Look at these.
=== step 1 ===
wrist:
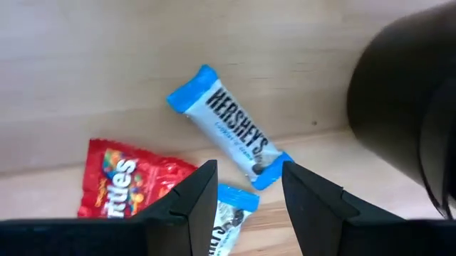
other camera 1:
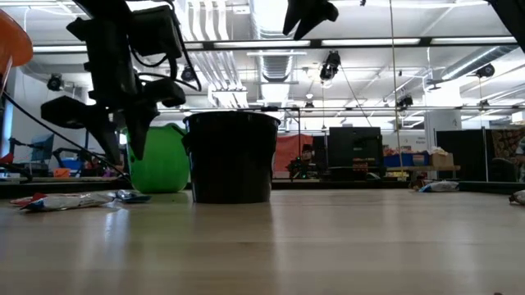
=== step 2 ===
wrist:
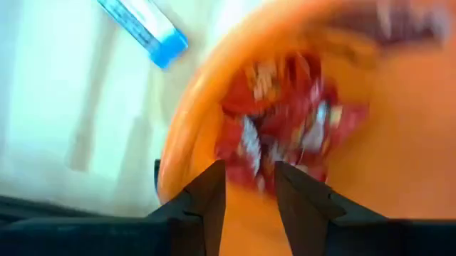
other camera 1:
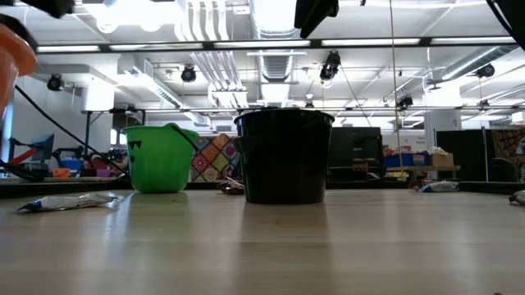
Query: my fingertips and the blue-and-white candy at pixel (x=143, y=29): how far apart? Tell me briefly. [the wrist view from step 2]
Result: 14.0 cm from the fingertips.
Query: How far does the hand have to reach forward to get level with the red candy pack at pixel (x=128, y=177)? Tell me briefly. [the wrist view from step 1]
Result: Roughly 3.0 cm ahead of the tips.
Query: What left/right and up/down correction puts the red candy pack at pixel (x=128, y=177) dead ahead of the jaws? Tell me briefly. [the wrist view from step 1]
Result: 7.4 cm to the left and 2.2 cm down.
